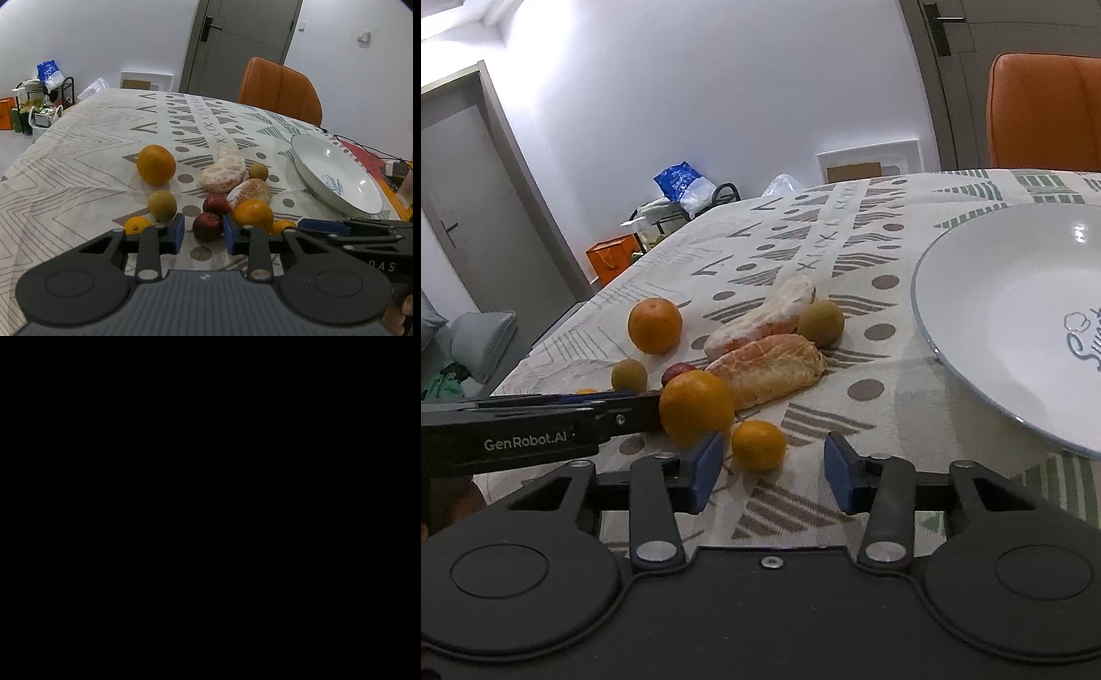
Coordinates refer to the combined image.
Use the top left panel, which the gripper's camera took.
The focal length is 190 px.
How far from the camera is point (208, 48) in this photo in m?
1.36

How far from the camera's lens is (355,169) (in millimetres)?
306

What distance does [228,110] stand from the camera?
0.43 meters

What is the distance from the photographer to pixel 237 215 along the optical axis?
0.518 feet

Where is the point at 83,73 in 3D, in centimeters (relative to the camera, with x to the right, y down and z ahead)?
(-108.0, -87.1, 128.1)

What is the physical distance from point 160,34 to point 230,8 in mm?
628

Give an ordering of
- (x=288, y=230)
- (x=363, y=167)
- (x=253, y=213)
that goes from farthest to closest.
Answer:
(x=363, y=167) > (x=253, y=213) > (x=288, y=230)

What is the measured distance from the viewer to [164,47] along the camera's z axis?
4.303 feet

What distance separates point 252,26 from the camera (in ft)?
4.13

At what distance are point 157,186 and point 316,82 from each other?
1460 mm

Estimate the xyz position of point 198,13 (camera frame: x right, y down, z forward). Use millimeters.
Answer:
(-51, -1278, 1152)

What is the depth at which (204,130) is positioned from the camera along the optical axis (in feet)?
1.03

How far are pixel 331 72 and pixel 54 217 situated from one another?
1511 millimetres

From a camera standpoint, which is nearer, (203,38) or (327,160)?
(327,160)

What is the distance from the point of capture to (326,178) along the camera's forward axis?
0.29m

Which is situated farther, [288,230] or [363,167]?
[363,167]

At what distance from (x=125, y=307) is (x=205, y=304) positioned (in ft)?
0.08

